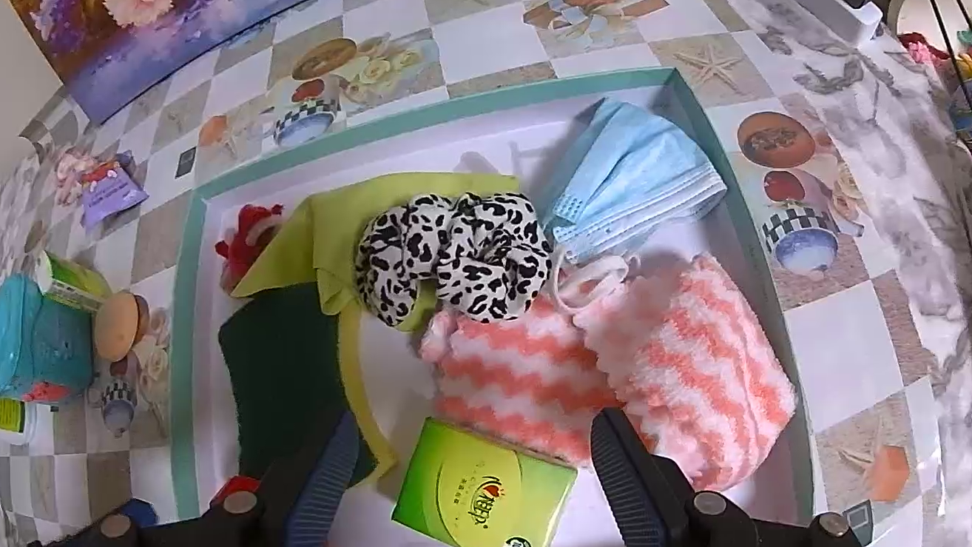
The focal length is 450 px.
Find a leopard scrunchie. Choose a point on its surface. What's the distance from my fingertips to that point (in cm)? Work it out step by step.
Where the fingertips would meet: at (473, 416), depth ≈ 12.9 cm
Leopard scrunchie: at (455, 259), depth ≈ 16.8 cm
Forward = object depth - fingertip depth = 16.8 - 12.9 = 3.9 cm
Right of the fingertips ≈ -0.6 cm
Down from the fingertips ≈ -4.8 cm
Distance = √(forward² + right² + down²) = √(3.9² + (-0.6)² + (-4.8)²) = 6.2 cm
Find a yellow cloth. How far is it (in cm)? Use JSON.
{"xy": [333, 229], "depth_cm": 20.5}
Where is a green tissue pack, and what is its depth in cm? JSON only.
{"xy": [484, 497], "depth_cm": 16.1}
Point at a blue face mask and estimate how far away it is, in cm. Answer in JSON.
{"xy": [632, 184], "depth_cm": 18.5}
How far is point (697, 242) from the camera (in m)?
0.199
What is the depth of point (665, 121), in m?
0.197
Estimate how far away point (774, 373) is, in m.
0.145
